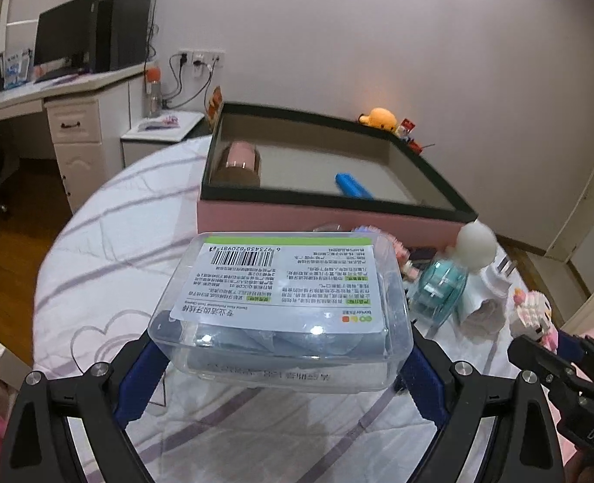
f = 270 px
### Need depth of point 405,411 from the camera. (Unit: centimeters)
The camera is 13.7 cm from point 405,411.

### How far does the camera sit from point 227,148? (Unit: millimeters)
Maybe 246 mm.

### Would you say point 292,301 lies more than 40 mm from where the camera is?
Yes.

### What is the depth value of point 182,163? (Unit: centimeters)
About 29.3 cm from the camera.

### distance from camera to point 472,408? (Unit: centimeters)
That's 5.0 cm.

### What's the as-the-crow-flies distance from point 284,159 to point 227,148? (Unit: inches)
Estimated: 4.5 in.

